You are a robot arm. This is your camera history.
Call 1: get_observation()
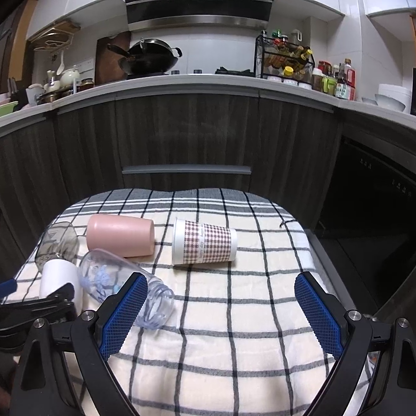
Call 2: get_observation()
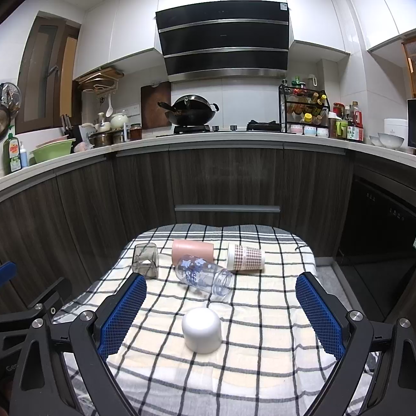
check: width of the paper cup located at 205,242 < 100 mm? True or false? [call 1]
true
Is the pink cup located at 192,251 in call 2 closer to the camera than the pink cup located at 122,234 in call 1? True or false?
false
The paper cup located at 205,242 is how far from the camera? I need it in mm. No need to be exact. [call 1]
278 mm
